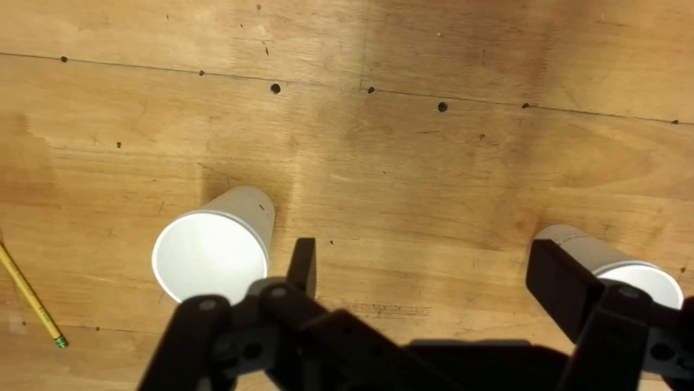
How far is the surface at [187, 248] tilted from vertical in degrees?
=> 58°.
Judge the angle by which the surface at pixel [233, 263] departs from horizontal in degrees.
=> 26°.
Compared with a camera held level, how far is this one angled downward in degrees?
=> 70°.
